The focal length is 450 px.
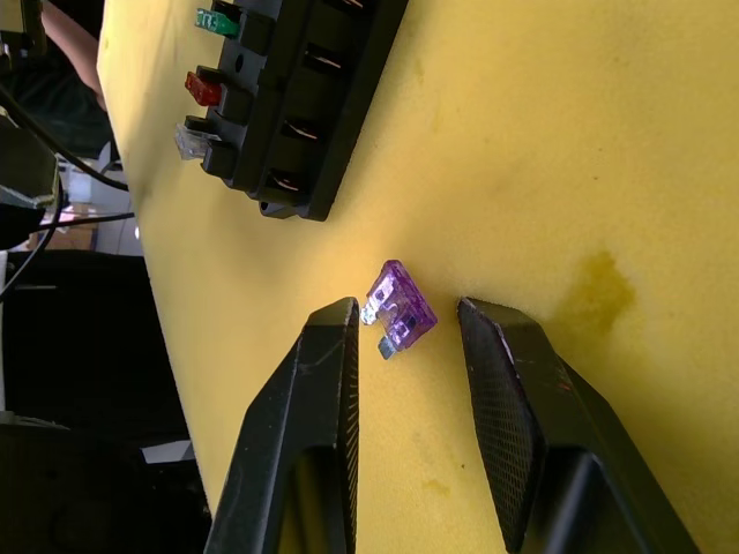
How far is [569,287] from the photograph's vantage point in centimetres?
7.8

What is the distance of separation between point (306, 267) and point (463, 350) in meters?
0.062

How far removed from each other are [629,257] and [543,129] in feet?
0.092

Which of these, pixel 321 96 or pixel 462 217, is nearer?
pixel 462 217

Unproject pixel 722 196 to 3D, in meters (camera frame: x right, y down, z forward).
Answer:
(0.048, -0.010, 0.061)

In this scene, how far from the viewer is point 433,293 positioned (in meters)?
0.101

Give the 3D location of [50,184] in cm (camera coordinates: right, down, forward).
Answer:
(-10.3, -2.9, 14.6)

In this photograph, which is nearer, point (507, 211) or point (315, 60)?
point (507, 211)

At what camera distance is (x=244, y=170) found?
4.81 inches

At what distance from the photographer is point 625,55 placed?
0.235 feet

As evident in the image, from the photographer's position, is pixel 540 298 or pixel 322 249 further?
pixel 322 249

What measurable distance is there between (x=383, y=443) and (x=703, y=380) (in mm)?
67

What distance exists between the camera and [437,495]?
94 millimetres

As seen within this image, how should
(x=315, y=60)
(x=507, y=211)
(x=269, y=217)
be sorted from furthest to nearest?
(x=269, y=217)
(x=315, y=60)
(x=507, y=211)

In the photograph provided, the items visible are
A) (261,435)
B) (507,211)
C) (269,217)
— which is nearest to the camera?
(261,435)

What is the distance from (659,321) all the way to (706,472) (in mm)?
21

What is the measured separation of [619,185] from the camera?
72 mm

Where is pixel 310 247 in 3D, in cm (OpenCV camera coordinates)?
(-1.8, -0.8, 13.8)

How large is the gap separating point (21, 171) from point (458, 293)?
0.147 m

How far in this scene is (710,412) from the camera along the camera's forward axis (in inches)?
2.43

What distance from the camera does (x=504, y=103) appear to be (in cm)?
8.9

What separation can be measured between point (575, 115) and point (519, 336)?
0.129 feet

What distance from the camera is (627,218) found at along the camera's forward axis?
0.233 ft
